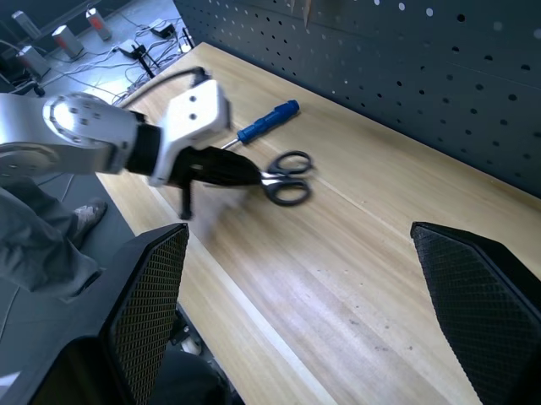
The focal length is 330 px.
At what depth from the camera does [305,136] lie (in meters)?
0.41

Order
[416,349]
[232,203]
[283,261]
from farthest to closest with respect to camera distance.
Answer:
[232,203], [283,261], [416,349]

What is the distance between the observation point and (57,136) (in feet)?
0.84

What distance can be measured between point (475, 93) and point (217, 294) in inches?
11.18

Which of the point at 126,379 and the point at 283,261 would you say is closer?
the point at 126,379

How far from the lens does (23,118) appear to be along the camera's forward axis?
0.25 metres

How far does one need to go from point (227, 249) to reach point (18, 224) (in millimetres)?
813

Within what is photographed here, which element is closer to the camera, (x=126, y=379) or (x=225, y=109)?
(x=126, y=379)

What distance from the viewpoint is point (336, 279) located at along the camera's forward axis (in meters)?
0.30

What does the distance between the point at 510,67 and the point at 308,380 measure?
0.27 meters

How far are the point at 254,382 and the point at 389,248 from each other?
162 mm

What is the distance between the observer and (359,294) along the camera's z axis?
0.28m

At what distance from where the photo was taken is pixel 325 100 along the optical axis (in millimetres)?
433

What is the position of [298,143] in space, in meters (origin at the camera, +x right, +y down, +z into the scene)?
(0.038, -0.070, 0.405)

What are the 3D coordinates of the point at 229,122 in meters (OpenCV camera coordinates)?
(-0.032, -0.068, 0.288)

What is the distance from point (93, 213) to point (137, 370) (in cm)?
152.4

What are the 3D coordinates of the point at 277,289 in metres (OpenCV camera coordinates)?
(0.010, 0.082, 0.310)

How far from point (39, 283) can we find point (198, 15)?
2.842ft

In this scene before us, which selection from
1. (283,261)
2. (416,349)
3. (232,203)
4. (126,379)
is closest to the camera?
(126,379)

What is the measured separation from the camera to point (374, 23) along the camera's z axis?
0.29 meters

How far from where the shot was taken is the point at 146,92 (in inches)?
22.81

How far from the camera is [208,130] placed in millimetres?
279
